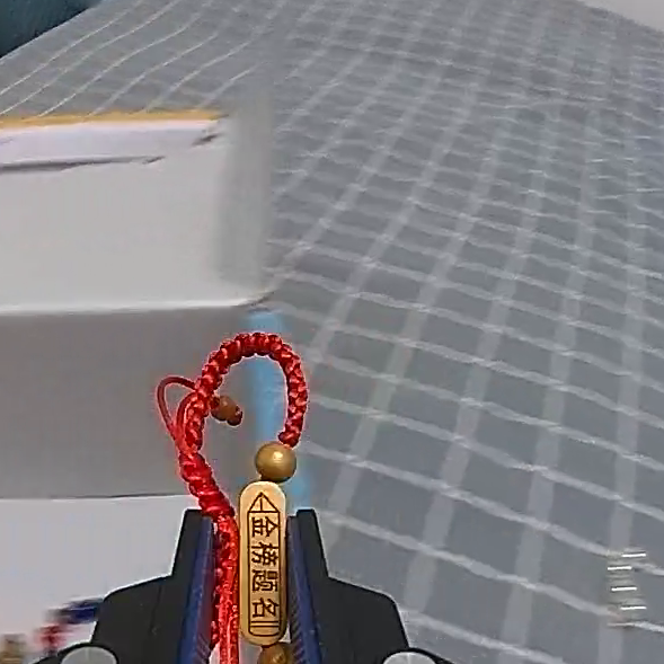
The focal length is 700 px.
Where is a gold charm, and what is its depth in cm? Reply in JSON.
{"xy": [259, 506], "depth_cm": 12.3}
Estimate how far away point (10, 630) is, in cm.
28.1
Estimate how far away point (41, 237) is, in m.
0.469
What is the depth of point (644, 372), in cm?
42.1
